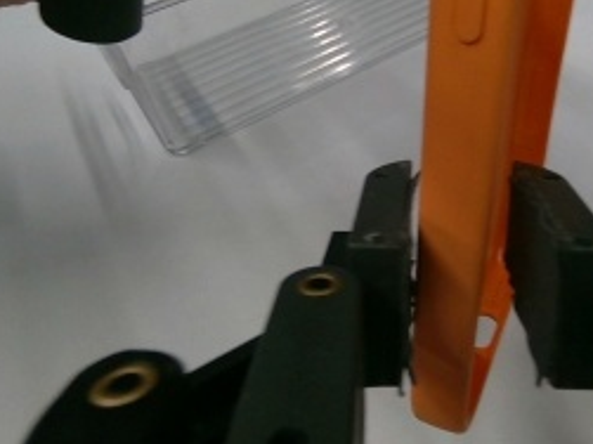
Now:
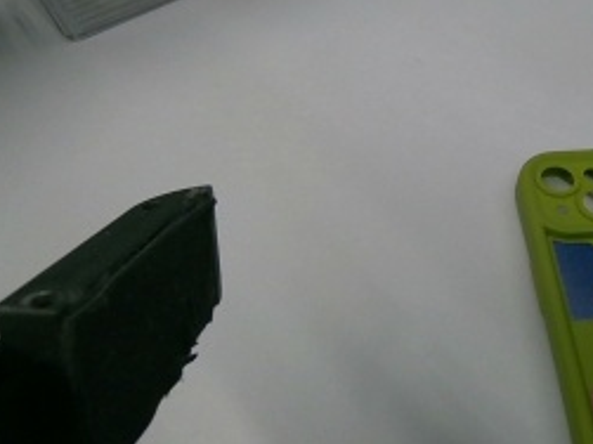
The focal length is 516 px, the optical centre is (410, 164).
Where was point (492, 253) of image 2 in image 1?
out of view
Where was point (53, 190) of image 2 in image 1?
hidden
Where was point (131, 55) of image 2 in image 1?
[243, 185]
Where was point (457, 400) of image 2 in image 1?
out of view
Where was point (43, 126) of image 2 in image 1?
[138, 291]
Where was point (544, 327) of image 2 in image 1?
out of view
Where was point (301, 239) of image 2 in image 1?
out of view
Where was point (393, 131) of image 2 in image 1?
out of view
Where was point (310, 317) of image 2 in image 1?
out of view
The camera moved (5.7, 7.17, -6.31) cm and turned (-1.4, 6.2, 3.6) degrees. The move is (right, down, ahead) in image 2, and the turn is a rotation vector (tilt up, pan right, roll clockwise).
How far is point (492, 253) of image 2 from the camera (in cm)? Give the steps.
Same point in image 1: out of view, so can't triangulate
Depth by eye ≈ 18.8 cm
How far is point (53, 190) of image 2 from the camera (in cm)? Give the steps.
Same point in image 1: hidden, so can't triangulate
Depth by eye ≈ 22.4 cm
